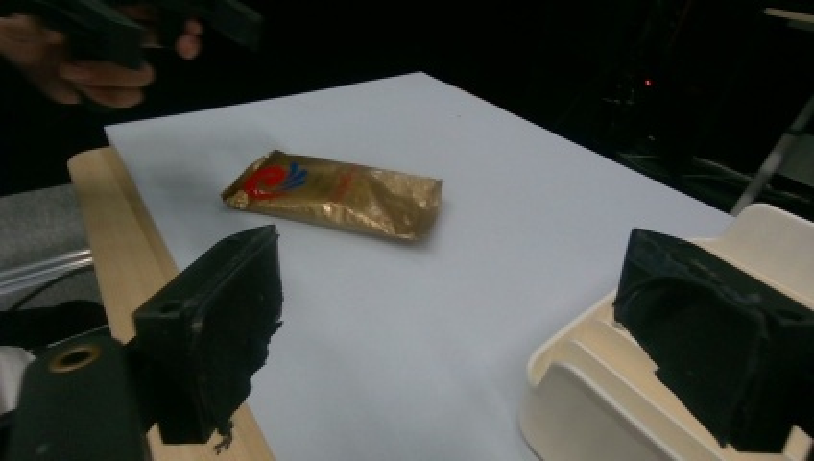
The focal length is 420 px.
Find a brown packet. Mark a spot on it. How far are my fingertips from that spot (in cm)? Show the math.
Where the fingertips would meet: at (439, 254), depth ≈ 11.2 cm
Brown packet: at (317, 191), depth ≈ 39.2 cm
Ahead = object depth − fingertip depth = 39.2 − 11.2 = 28.0 cm
Right of the fingertips ≈ -9.2 cm
Down from the fingertips ≈ -4.3 cm
Total distance = √(ahead² + right² + down²) = √(28.0² + (-9.2)² + (-4.3)²) = 29.8 cm
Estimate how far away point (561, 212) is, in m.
0.433
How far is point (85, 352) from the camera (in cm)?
6.4
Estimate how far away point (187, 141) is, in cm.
49.9
